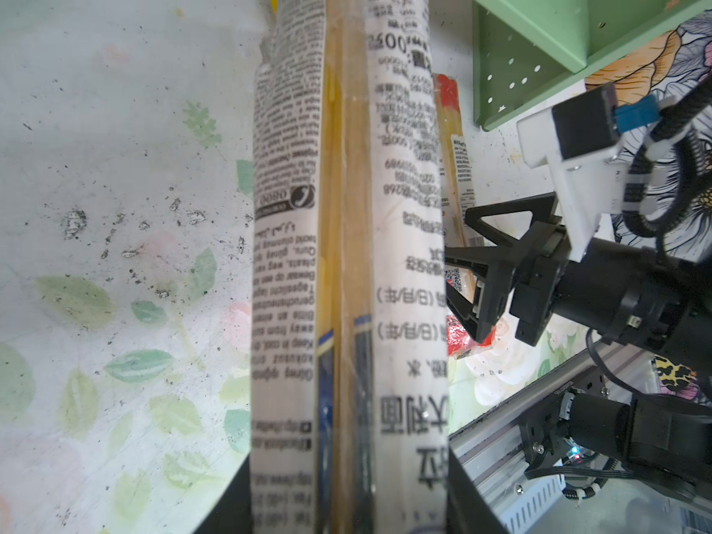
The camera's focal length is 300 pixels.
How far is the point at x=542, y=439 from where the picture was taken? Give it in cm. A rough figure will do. About 39cm.
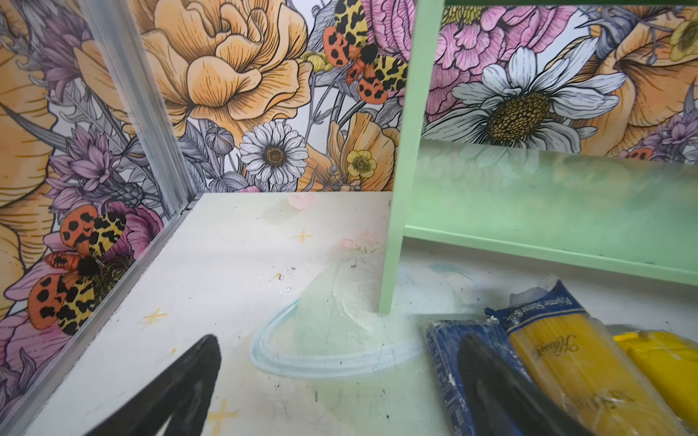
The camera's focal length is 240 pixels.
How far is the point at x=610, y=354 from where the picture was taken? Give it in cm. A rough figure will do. About 18cm.
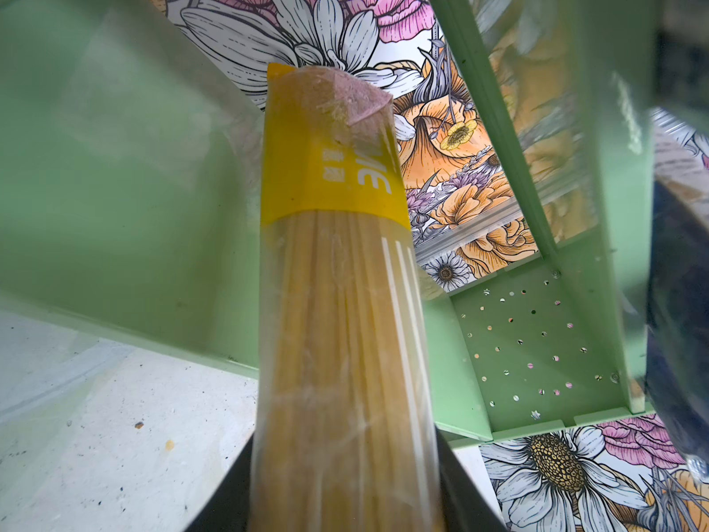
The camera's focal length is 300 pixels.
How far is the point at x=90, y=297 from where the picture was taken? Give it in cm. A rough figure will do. About 10cm.
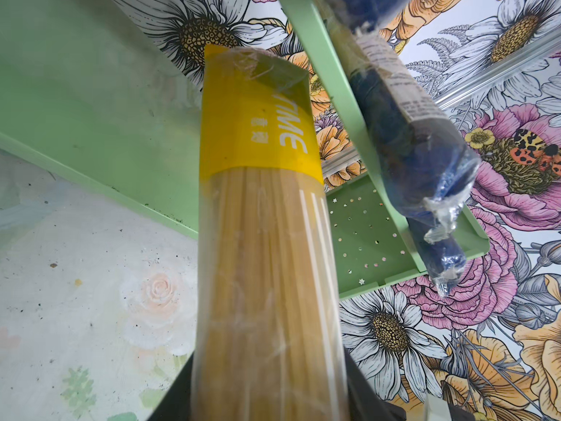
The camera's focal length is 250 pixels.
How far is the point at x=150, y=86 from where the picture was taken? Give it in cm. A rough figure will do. About 23cm.
